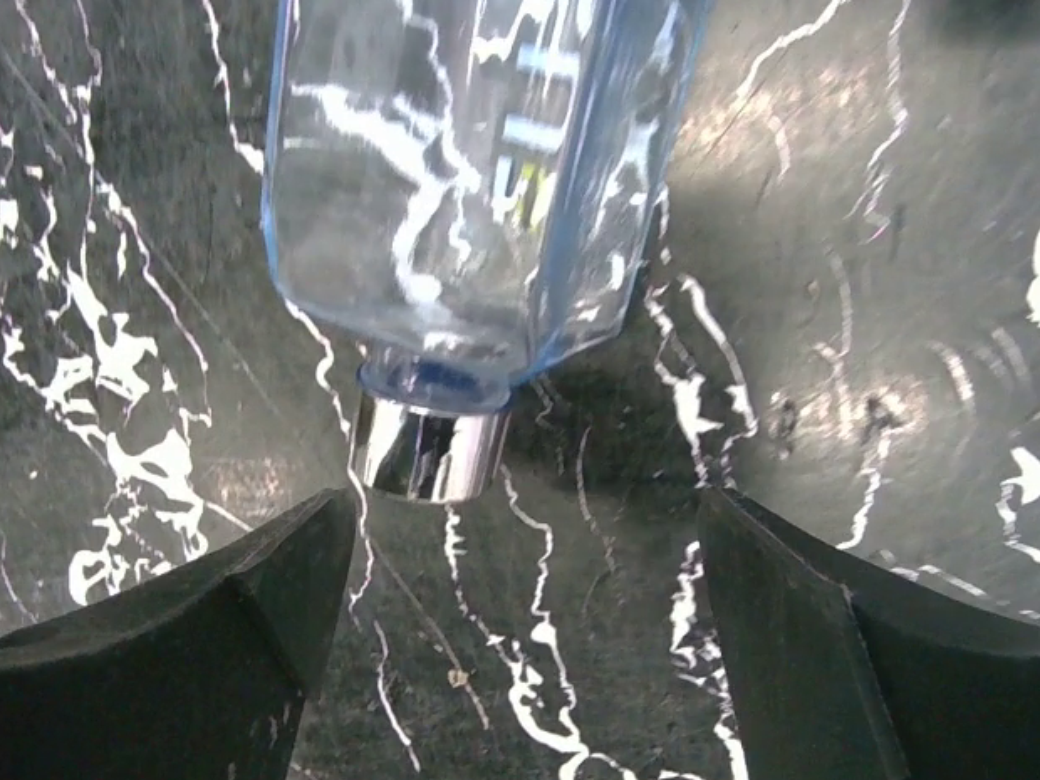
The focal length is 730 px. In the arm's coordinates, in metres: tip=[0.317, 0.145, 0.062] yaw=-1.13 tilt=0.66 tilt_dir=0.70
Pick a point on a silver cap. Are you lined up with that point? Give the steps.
Silver cap: at (426, 452)
Where the gripper would land if lowered vertically: (561, 438)
Gap right in the picture ≈ -0.020 m
Gap up in the picture ≈ 0.011 m
Picture right, in the arm's axes = (cos(yaw), sin(yaw)) = (cos(-1.13), sin(-1.13)) = (0.427, -0.904)
Picture up, in the arm's axes = (-sin(yaw), cos(yaw)) = (0.904, 0.427)
Move = gap right × picture right + gap up × picture up = -0.020 × (0.427, -0.904) + 0.011 × (0.904, 0.427) = (0.001, 0.023) m
Target = tip + move = (0.317, 0.145) + (0.001, 0.023) = (0.318, 0.168) m
Distance to move = √(0.001² + 0.023²) = 0.023 m
Lined up (within 0.02 m)? 0.023 ≥ 0.02, so no
